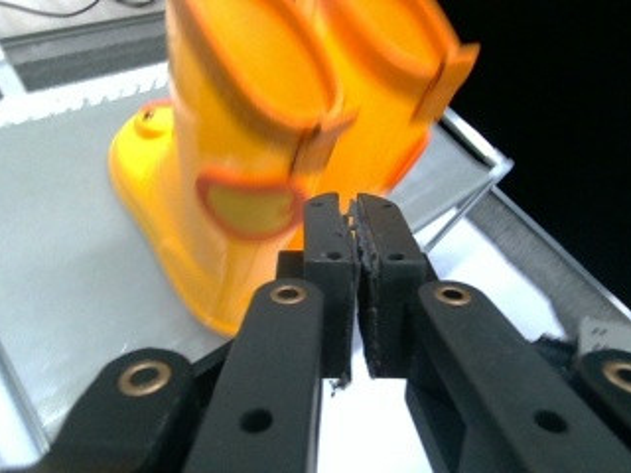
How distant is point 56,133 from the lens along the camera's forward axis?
0.341 meters

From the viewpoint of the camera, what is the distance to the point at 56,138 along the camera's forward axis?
1.110 feet

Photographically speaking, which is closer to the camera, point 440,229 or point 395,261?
point 395,261

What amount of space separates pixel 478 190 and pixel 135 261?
0.324 metres

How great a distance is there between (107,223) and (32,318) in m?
0.080

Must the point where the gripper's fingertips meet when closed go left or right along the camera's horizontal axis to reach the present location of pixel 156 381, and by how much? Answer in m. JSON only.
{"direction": "left", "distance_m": 0.028}

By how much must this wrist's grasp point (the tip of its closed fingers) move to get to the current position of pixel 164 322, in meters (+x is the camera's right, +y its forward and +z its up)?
(-0.106, 0.178, -0.062)

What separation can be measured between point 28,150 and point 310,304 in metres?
0.342

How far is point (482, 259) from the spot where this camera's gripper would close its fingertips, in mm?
575

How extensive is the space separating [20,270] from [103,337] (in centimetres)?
7.2

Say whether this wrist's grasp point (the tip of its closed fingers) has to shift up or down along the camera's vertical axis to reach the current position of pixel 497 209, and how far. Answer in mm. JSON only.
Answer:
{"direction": "up", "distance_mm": 92}

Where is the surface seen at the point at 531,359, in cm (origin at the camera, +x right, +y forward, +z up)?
(3.1, 6.0, -1.8)

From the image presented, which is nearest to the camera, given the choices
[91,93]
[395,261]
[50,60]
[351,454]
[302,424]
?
[302,424]

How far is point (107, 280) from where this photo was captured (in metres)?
0.290

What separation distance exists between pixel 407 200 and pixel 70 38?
163.4cm

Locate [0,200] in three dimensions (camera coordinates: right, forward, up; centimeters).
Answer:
(-22.0, 29.9, 2.6)

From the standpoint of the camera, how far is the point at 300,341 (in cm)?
6.5

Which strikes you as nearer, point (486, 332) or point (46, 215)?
point (486, 332)

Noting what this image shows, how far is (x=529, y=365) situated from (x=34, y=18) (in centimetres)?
196.5

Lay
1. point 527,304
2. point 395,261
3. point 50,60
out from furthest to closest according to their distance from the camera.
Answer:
point 50,60 > point 527,304 > point 395,261

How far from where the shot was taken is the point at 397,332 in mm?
87

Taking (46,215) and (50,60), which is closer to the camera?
(46,215)

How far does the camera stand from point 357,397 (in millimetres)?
472

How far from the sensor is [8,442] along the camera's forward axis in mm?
369

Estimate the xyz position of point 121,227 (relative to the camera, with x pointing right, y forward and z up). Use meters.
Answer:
(-0.142, 0.314, 0.006)

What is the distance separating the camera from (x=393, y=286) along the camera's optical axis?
8.5 centimetres

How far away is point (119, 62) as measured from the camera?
5.059 feet
